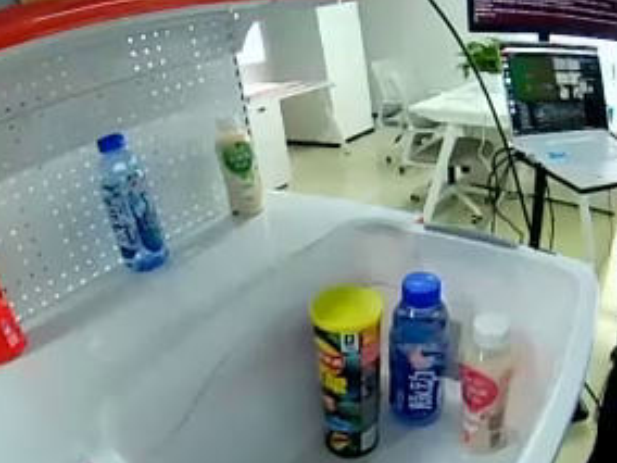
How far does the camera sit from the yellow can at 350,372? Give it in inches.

It's roughly 17.2 inches from the lens.

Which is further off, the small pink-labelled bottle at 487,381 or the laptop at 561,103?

The laptop is more distant.

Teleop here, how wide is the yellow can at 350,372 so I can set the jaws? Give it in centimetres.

roughly 6.0 centimetres

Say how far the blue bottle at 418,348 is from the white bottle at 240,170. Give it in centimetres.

Close to 43.8 centimetres.

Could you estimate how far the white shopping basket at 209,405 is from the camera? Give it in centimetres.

Estimated at 42.5 centimetres.

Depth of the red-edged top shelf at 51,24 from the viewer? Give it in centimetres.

The red-edged top shelf at 51,24 sits about 30.7 centimetres away.

